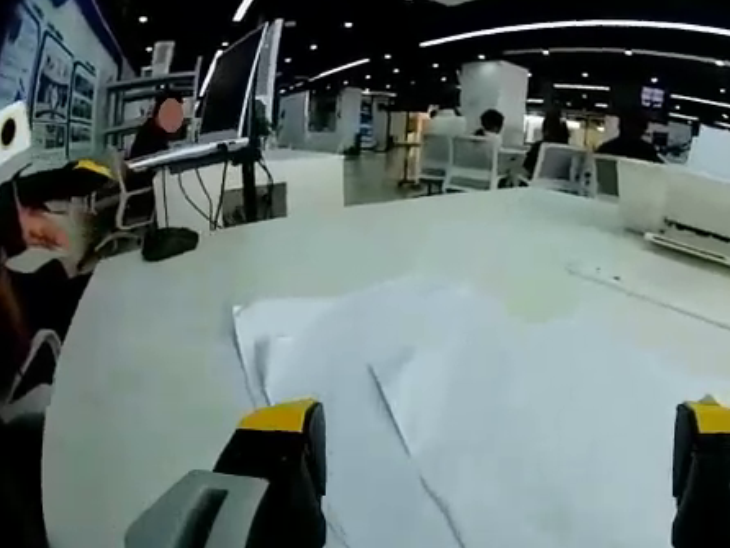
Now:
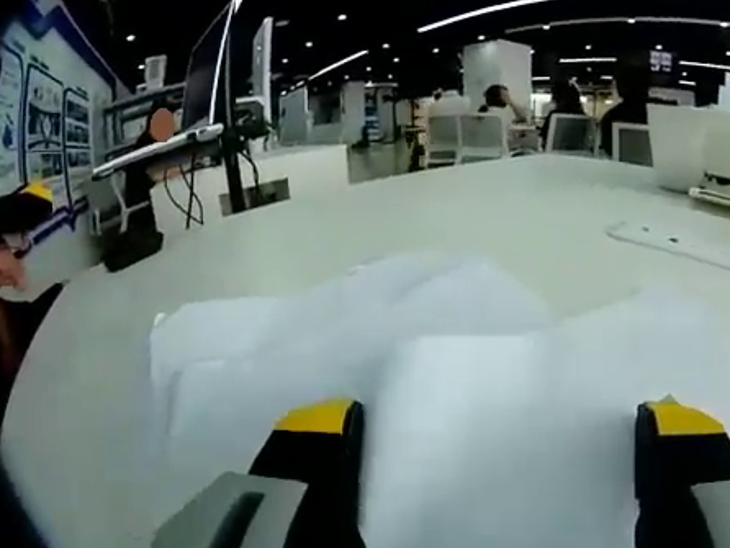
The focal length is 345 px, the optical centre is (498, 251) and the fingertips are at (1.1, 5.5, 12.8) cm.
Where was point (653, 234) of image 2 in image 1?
[603, 272]
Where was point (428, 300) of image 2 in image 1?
[415, 318]
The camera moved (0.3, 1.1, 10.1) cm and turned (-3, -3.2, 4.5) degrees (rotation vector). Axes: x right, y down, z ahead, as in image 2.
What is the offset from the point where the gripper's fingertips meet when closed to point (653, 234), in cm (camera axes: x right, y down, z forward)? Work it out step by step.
In image 1: (603, 272)
Lens distortion: too large to triangulate
Depth ≈ 32.3 cm
Right of the camera ≈ 15.6 cm
Down from the camera ≈ -1.7 cm
Offset = (right, down, depth) − fingertips = (15.6, -1.7, 32.3) − (1.1, 5.5, 12.8) = (14.5, -7.2, 19.5) cm
Between the fingers? no
